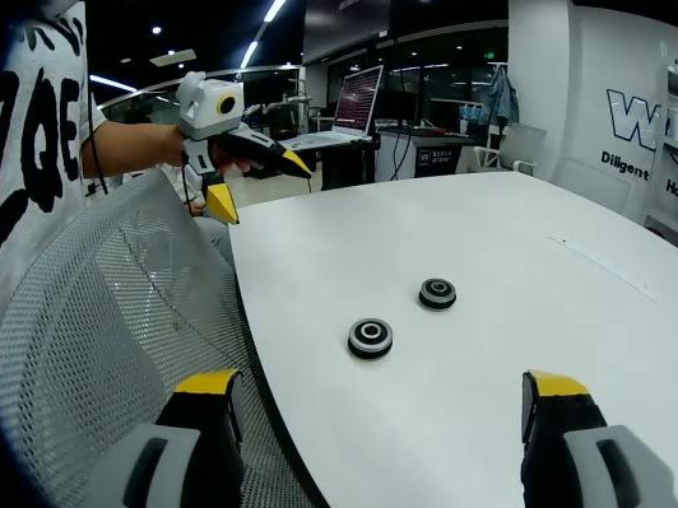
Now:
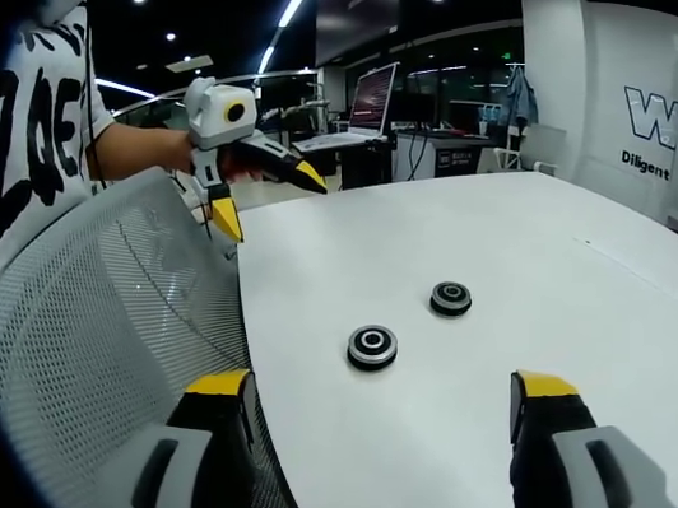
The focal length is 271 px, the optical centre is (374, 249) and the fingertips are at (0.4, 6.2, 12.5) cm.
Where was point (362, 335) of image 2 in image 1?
[361, 327]
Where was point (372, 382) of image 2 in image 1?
[372, 370]
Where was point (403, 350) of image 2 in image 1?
[397, 340]
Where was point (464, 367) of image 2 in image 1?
[453, 355]
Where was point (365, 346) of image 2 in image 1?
[364, 337]
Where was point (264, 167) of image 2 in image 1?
[251, 157]
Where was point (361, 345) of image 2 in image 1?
[360, 336]
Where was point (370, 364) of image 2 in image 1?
[370, 353]
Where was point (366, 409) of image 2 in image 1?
[367, 396]
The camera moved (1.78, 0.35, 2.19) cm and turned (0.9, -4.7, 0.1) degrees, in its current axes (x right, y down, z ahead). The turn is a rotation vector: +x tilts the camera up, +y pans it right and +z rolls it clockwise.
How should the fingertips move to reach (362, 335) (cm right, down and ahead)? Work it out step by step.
Same point in image 1: (361, 327)
Lens distortion: small
Without the rotation = (361, 327) rotated by (-0.9, 4.7, -0.1) degrees = (383, 332)
Shift in x = 383 - 362 = 21 px
Pixels from centre = 383 - 374 = 9 px
Depth = (focal length * move right - pixels from centre * move ahead) / shift = (271 * 1.78 - 9 * 2.19) / 21 = (482.38 - 19.71) / 21 = 462.67 / 21 = 22.0 cm
Right of the camera: about -1.0 cm
Down from the camera: about 7.3 cm
From the fingertips = (right, down, depth) - fingertips = (-1.0, 7.3, 22.0) - (0.4, 6.2, 12.5) = (-1.4, 1.1, 9.5) cm
Between the fingers? no
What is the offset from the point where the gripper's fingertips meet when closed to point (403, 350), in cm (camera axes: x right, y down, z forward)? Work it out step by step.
Same point in image 1: (397, 340)
Lens distortion: small
Without the rotation = (397, 340) rotated by (-0.9, 4.7, -0.1) degrees = (420, 346)
Shift in x = 420 - 403 = 17 px
Pixels from centre = 420 - 374 = 46 px
Depth = (focal length * move right - pixels from centre * move ahead) / shift = (271 * 1.78 - 46 * 2.19) / 17 = (482.38 - 100.74) / 17 = 381.64 / 17 = 22.4 cm
Right of the camera: about 2.6 cm
Down from the camera: about 8.9 cm
From the fingertips = (right, down, depth) - fingertips = (2.6, 8.9, 22.4) - (0.4, 6.2, 12.5) = (2.2, 2.7, 9.9) cm
Between the fingers? no
